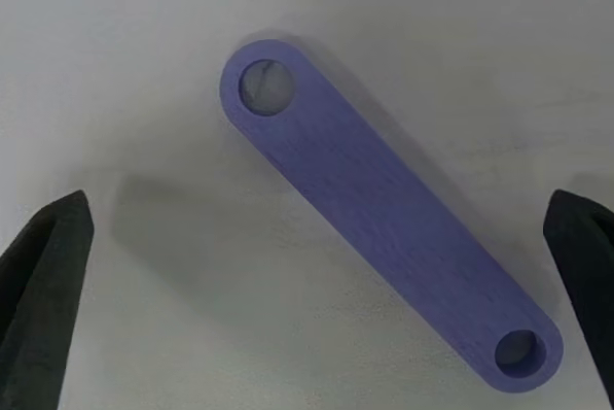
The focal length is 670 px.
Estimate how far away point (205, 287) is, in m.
0.136
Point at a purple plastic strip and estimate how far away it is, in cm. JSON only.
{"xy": [318, 140], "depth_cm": 12.4}
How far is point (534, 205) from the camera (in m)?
0.133
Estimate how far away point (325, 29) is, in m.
0.126
